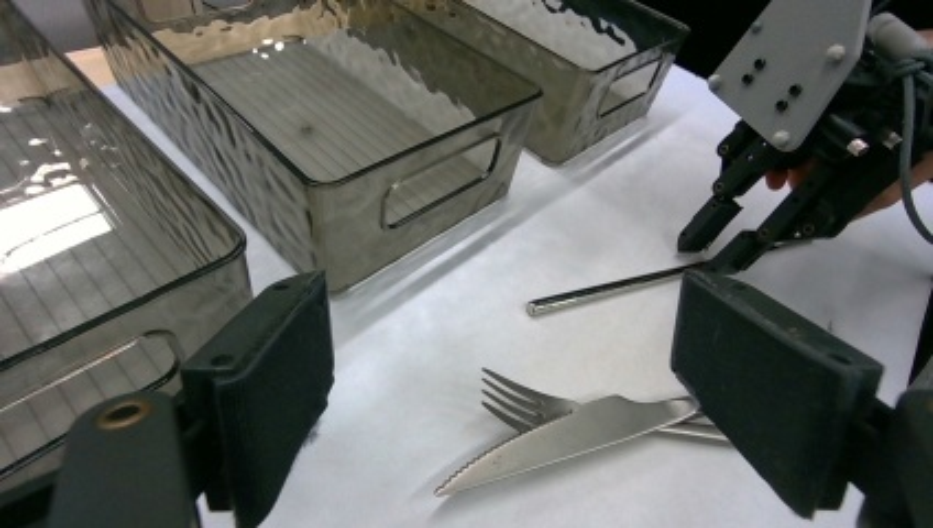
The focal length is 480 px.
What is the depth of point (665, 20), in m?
0.393
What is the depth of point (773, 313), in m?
0.078
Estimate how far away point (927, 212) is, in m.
0.403
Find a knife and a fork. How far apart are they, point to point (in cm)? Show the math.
Knife: pixel (612, 419), depth ≈ 21.6 cm
Fork: pixel (529, 408), depth ≈ 21.7 cm
Offset in the image plane ≈ 3.8 cm
Depth offset = 21.7 - 21.6 = 0.1 cm
Total distance = √(offset in the image plane² + depth offset²) = √(3.8² + 0.1²) = 3.8 cm
